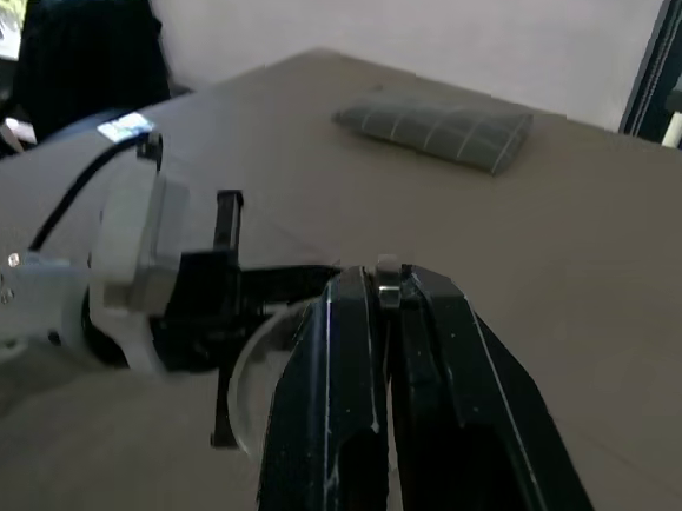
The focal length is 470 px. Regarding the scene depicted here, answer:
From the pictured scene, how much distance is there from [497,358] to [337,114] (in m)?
0.533

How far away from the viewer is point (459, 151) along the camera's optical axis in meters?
0.491

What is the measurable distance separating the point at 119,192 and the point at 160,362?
0.077 metres

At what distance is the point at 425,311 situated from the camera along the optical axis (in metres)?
0.076

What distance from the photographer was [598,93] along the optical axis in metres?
0.706

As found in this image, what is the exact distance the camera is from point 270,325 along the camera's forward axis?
0.649 ft

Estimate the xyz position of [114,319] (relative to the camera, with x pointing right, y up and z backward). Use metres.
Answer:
(-0.090, -0.026, -0.183)

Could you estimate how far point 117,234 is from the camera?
168 millimetres

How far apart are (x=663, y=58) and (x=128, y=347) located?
0.733 m

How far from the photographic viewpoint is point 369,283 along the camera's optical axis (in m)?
0.084

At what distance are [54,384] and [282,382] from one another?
0.636 ft

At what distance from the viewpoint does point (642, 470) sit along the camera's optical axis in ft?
0.842

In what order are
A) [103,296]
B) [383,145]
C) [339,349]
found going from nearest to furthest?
1. [339,349]
2. [103,296]
3. [383,145]

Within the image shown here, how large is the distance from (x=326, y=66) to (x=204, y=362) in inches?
26.56

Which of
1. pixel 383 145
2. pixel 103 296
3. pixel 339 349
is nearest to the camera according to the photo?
pixel 339 349

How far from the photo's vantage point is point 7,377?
197 mm

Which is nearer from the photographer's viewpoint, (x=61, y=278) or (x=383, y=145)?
(x=61, y=278)

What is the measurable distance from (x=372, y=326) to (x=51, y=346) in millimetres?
178

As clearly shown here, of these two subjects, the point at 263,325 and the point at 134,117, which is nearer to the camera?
the point at 263,325

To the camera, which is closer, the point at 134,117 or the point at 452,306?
the point at 452,306

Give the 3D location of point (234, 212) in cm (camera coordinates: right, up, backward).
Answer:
(-5.8, 2.4, -25.2)

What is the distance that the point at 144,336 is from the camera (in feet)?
0.628

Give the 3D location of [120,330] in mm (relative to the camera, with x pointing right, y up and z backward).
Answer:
(-89, -30, -187)
